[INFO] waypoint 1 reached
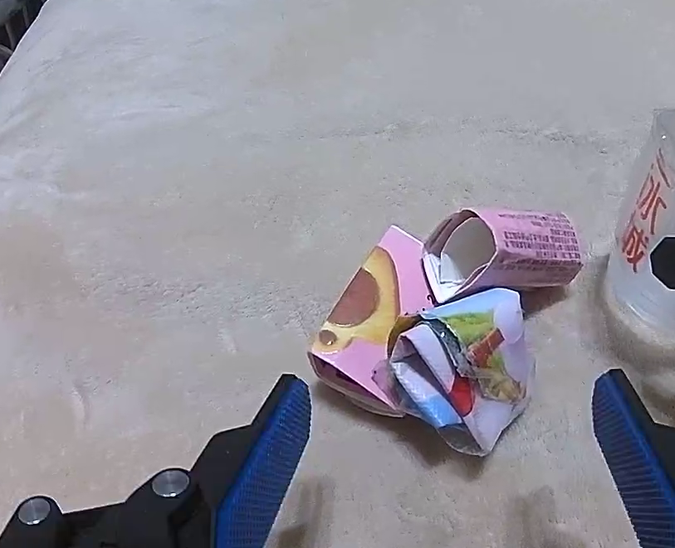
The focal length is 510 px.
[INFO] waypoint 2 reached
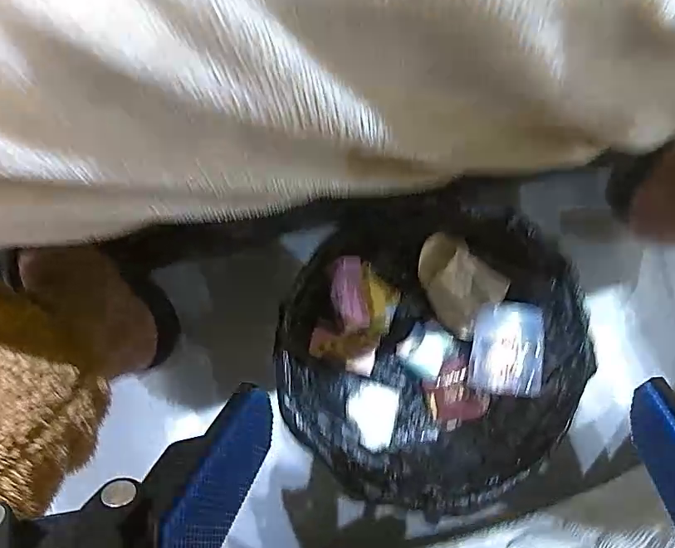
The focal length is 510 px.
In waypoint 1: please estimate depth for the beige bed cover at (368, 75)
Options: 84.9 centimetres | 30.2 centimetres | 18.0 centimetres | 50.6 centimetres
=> 30.2 centimetres
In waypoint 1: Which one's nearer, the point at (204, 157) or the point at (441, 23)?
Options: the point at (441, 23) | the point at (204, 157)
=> the point at (204, 157)
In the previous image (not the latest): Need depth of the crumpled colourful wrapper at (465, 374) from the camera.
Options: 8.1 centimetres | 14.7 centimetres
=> 14.7 centimetres
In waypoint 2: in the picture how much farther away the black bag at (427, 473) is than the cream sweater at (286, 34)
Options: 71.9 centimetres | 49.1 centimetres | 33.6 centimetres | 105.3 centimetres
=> 33.6 centimetres
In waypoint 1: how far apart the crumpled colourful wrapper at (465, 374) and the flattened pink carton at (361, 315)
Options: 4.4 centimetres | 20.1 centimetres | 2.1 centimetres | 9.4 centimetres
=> 4.4 centimetres
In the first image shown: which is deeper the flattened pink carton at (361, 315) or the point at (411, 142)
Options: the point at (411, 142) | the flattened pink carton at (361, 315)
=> the point at (411, 142)
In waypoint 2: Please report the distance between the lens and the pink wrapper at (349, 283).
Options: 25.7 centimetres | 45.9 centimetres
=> 45.9 centimetres
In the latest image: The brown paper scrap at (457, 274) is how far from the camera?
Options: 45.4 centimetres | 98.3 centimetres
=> 45.4 centimetres
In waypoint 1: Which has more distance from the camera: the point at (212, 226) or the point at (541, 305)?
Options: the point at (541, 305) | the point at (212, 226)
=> the point at (212, 226)
